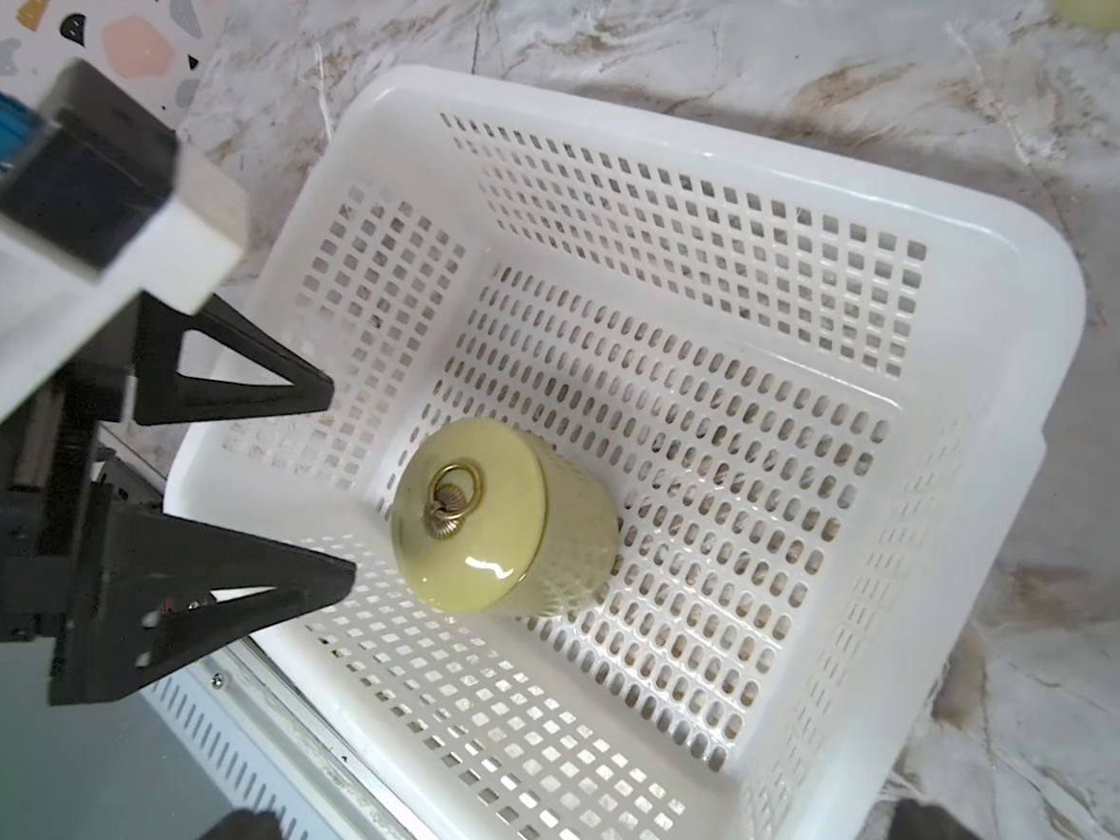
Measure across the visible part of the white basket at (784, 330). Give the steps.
Real size ~ 26.6 cm
Edges: (431, 827), (759, 138)
Apparent size = sqrt((759 - 431)**2 + (827 - 138)**2) = 763 px
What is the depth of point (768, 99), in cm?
36.0
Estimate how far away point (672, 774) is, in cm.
29.8
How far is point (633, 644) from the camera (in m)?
0.326
